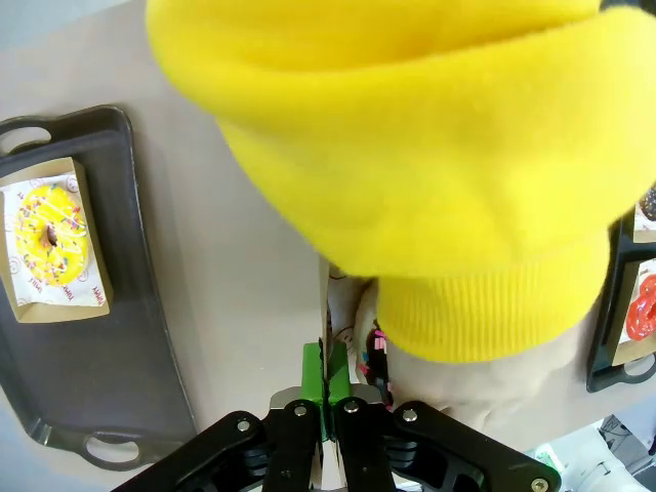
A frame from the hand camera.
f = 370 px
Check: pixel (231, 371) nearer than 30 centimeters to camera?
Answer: no
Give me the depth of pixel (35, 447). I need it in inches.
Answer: 15.1 inches from the camera.
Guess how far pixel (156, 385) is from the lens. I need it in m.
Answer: Roughly 0.356 meters.
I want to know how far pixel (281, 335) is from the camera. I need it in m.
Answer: The camera is 0.352 meters from pixel (281, 335).
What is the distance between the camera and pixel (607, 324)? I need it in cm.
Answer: 37.3 centimeters, roughly.
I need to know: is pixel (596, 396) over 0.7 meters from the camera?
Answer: no
